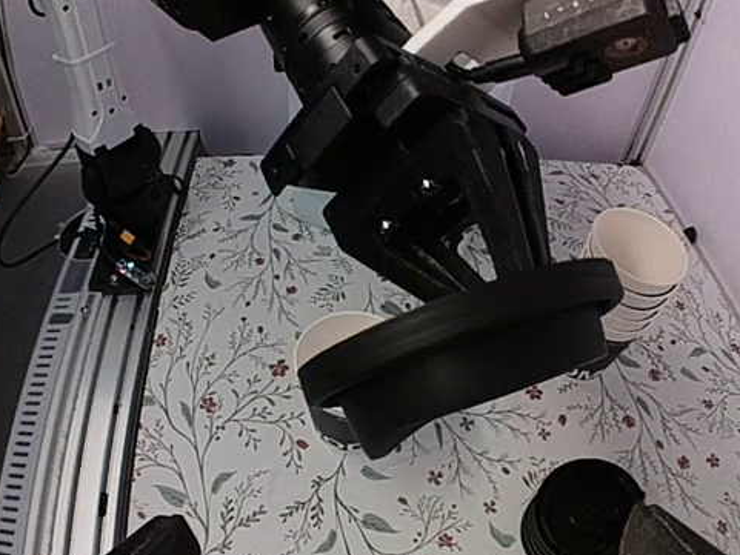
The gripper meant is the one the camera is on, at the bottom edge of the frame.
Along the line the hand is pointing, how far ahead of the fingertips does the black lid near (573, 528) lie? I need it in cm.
17.4 centimeters
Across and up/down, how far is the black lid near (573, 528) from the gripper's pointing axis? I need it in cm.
right 13.0 centimeters, then down 23.2 centimeters
